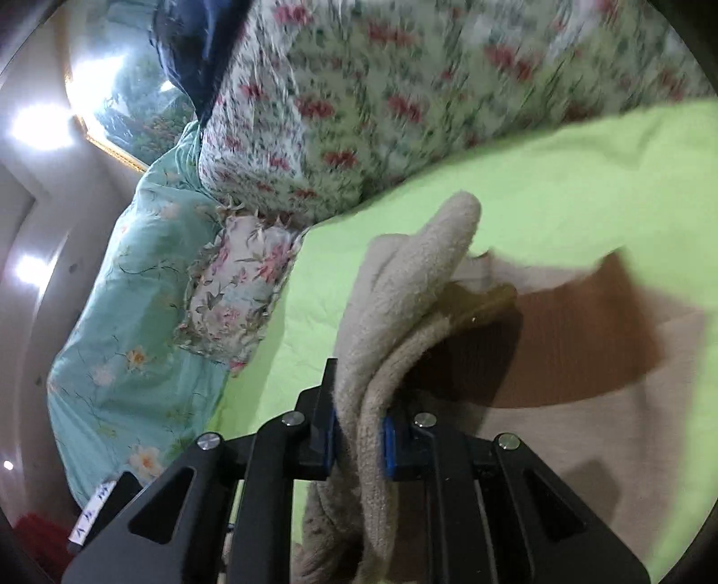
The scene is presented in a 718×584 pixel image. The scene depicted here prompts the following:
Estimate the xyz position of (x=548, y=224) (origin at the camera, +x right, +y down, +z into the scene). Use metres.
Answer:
(0.163, -0.063, 0.190)

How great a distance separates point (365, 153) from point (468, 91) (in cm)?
18.0

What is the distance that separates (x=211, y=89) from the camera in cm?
32.5

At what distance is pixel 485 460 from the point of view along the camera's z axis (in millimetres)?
61

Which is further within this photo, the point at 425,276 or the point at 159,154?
the point at 159,154

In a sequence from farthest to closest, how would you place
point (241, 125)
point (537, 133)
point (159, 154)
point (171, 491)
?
point (159, 154) > point (241, 125) > point (537, 133) > point (171, 491)

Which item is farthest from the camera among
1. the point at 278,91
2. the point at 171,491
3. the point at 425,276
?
the point at 278,91

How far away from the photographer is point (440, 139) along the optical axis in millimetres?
287

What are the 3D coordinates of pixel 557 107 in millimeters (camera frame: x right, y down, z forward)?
(200, -192, 172)

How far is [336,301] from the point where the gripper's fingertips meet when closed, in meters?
0.290

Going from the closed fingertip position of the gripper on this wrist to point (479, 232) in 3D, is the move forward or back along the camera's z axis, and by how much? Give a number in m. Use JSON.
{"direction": "forward", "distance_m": 0.119}

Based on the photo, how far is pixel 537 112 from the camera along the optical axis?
0.192m

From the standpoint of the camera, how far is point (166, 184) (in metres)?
0.600

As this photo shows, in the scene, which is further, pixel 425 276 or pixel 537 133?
pixel 537 133

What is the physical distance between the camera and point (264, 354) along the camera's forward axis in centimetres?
59.2

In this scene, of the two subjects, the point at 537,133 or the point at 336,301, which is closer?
the point at 537,133

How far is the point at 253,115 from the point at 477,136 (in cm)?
32.0

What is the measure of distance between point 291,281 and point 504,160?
47.5 centimetres

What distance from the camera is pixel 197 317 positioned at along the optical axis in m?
0.625

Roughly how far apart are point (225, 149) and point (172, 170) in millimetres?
352

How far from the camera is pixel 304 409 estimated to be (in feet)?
0.279

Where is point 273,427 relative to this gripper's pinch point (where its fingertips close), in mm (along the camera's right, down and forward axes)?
(-26, 1, -57)

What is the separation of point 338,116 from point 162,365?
69.1cm

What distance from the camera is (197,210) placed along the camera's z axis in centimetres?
61.4

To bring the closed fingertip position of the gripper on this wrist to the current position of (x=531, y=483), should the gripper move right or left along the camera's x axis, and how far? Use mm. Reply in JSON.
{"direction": "right", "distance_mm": 47}

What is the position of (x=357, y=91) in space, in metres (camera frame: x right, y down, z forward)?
(-0.001, -0.243, 0.259)

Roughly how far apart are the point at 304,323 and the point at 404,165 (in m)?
0.309
